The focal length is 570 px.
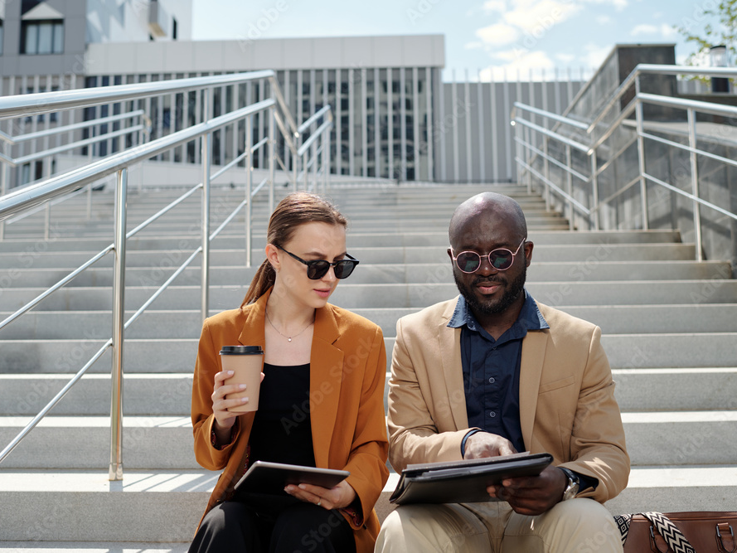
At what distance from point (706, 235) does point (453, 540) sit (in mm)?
3191

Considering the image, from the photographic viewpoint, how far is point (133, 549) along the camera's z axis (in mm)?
1795

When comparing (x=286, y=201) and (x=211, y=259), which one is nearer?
(x=286, y=201)

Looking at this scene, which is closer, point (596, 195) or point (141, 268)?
point (141, 268)

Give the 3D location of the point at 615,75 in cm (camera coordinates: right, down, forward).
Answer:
(225, -183, 516)

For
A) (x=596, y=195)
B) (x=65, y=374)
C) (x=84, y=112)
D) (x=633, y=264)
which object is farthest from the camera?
(x=84, y=112)

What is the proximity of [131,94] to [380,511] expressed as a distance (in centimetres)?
182

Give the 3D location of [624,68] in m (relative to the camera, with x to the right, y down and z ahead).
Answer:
(2.30, -1.87, 5.09)

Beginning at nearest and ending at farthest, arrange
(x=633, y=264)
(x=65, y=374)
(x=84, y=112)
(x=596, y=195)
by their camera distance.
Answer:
1. (x=65, y=374)
2. (x=633, y=264)
3. (x=596, y=195)
4. (x=84, y=112)

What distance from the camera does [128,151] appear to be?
218 cm

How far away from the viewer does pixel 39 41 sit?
1660 cm

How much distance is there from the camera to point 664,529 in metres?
1.52

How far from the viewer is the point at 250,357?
50.6 inches

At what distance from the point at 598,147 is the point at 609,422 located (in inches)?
175

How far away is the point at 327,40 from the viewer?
1664 cm

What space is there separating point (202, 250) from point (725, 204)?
10.2 feet

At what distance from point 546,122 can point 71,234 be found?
20.7 ft

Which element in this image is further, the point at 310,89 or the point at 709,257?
the point at 310,89

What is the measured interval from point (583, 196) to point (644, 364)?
3.26 metres

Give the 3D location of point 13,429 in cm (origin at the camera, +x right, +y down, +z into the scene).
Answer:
(-139, 60, 221)

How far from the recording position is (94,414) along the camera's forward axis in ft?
7.97

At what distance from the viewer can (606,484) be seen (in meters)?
1.41

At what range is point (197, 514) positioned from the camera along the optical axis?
186cm
